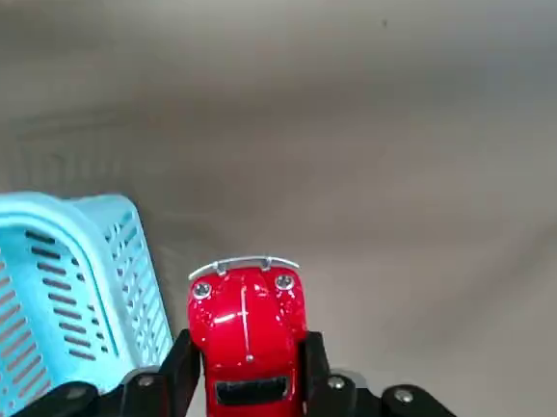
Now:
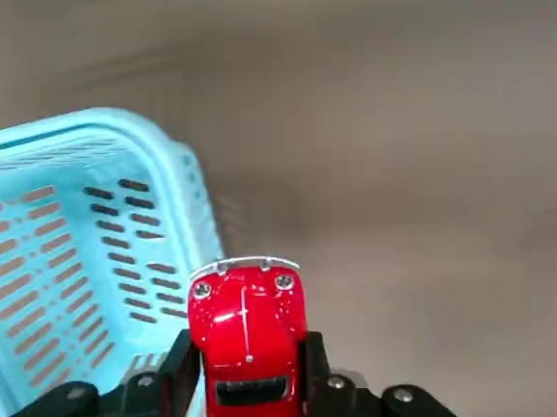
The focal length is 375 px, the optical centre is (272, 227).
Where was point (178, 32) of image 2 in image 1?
[121, 93]
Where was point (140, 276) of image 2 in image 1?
[81, 316]
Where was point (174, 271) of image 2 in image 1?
[114, 312]
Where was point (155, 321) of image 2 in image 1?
[94, 358]
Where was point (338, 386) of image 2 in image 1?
on the gripper
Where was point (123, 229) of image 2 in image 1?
[64, 272]
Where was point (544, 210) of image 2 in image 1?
[454, 268]
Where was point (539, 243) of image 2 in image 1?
[449, 296]
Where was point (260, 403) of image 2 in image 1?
moved
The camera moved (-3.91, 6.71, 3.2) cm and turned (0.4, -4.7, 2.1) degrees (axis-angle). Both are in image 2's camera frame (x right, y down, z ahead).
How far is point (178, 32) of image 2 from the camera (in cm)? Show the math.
Match in image 1: (121, 93)
Lens distortion: small
Corrected for the turn = (121, 93) rotated by (-0.4, 4.7, -2.1) degrees = (151, 105)
Disparity in y = 105 - 32 = 73 px
Pixels from centre = 105 - 227 = -122 px
Depth = (focal length · move down - pixels from centre · move ahead) / disparity = (375 · 6.71 - (-122) · 3.2) / 73 = (2516.25 - (-390.4)) / 73 = 2906.65 / 73 = 39.8 cm
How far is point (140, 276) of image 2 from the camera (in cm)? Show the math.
Match in image 1: (81, 316)
Lens distortion: small
Corrected for the turn = (81, 316) rotated by (-0.4, 4.7, -2.1) degrees = (121, 322)
Disparity in y = 322 - 276 = 46 px
Pixels from centre = 322 - 227 = 95 px
Depth = (focal length · move down - pixels from centre · move ahead) / disparity = (375 · 6.71 - 95 · 3.2) / 46 = (2516.25 - 304) / 46 = 2212.25 / 46 = 48.1 cm
